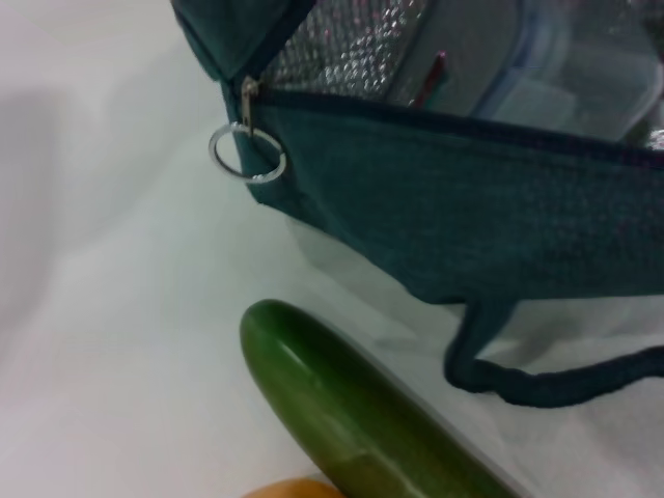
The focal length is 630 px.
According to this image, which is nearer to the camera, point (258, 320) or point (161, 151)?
point (258, 320)

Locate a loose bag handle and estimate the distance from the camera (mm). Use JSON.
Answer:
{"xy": [541, 379], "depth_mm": 283}

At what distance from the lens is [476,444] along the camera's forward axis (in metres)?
0.283

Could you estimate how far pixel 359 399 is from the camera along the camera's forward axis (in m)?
0.254

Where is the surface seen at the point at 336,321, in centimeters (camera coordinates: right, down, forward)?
(-0.1, 3.6, 32.0)

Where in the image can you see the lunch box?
[541, 73]

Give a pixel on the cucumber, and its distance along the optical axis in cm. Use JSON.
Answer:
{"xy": [353, 405], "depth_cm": 25.2}

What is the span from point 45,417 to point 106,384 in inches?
1.35

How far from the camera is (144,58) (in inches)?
17.01

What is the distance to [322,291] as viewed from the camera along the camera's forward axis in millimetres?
331

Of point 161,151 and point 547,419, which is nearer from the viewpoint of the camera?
point 547,419

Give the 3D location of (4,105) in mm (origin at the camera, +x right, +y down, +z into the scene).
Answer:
(-225, -98, 428)

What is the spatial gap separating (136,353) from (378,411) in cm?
14.4

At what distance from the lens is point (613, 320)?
0.293 meters

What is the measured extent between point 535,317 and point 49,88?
0.347 metres

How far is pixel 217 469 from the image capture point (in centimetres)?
29.6

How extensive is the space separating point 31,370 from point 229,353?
0.108 meters

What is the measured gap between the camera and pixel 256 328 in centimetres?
28.3

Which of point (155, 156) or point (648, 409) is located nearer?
point (648, 409)

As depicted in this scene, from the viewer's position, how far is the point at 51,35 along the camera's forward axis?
1.485ft
